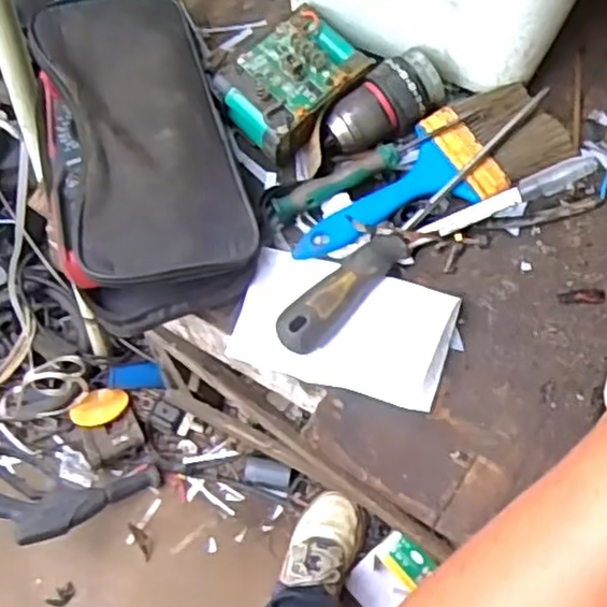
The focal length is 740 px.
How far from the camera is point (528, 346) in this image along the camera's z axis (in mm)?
462

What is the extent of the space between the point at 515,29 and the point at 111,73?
0.249 metres

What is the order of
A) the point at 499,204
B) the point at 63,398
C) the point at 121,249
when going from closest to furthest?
the point at 121,249 < the point at 499,204 < the point at 63,398

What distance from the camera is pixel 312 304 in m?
0.445

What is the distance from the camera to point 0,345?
46.78 inches

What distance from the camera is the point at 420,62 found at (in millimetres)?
473

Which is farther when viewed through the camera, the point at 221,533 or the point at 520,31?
the point at 221,533

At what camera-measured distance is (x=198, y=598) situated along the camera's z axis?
3.772ft

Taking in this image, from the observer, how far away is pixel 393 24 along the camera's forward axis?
1.570 ft

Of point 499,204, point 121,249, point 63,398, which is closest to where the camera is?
point 121,249

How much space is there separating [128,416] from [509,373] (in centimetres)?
84.2

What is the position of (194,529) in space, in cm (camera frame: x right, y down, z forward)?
(-17.4, 36.1, 118.2)

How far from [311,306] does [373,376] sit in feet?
0.192

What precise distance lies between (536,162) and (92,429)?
0.878m

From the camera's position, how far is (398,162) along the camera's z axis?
478 millimetres

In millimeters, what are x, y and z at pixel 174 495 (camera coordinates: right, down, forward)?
(-208, 310, 1187)

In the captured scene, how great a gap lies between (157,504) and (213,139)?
0.865 meters

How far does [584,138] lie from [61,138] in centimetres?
34.3

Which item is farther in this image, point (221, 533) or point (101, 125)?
point (221, 533)

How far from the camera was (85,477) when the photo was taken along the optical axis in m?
1.191

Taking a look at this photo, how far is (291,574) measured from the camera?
3.434 ft

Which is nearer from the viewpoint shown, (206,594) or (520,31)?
(520,31)

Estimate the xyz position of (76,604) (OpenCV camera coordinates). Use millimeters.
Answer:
(-351, 465, 1141)
